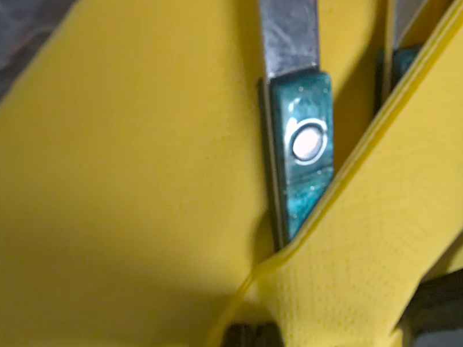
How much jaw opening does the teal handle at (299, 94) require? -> 1.3 cm
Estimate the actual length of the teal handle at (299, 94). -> 2.9 cm
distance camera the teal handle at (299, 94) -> 7.0 cm
